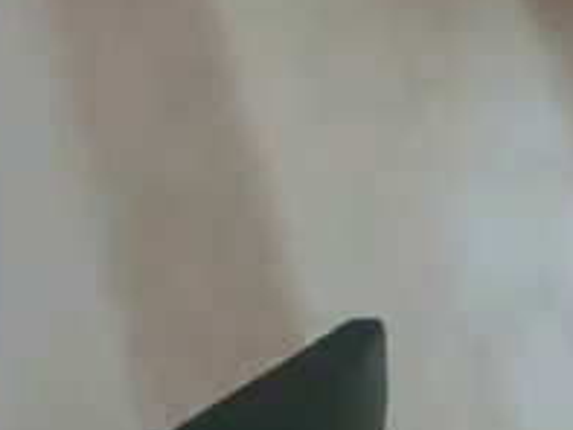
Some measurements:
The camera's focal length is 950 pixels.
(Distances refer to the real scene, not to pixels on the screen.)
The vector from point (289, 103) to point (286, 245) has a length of 0.041 m.
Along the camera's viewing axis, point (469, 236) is 0.259 m out.
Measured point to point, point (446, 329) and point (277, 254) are 0.050 m apart.
